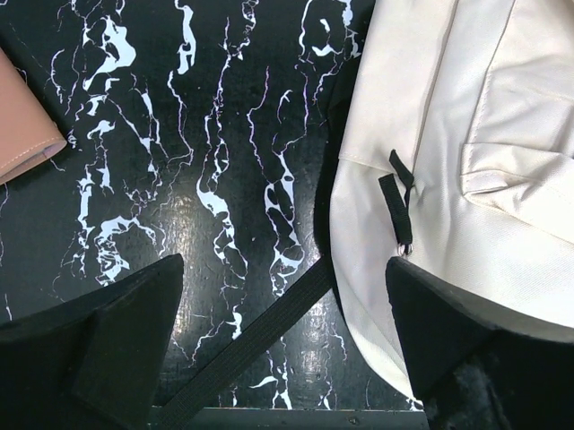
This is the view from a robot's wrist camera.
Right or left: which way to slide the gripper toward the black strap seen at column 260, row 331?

left

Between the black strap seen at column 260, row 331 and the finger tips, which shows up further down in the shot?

the black strap seen at column 260, row 331

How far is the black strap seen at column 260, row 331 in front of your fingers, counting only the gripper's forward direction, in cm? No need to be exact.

4

